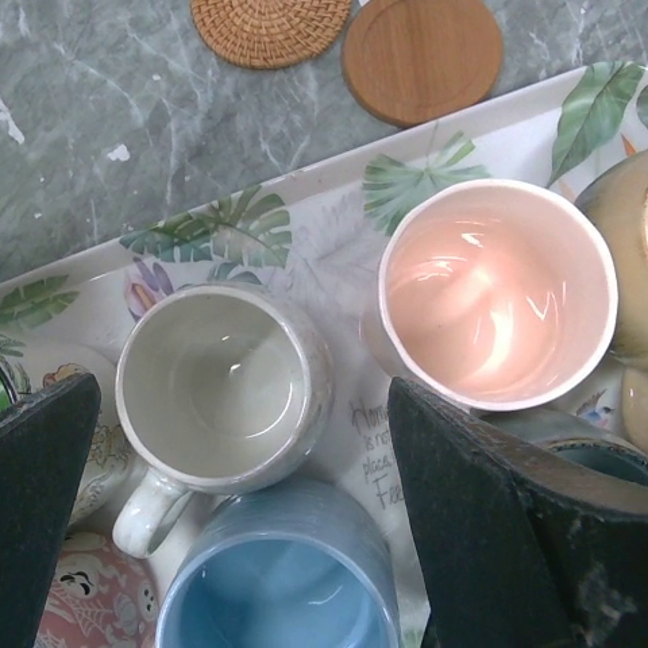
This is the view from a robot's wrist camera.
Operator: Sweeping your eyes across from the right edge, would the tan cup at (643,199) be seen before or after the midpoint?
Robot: Before.
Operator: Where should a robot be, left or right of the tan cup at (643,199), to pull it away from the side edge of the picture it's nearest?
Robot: Left.
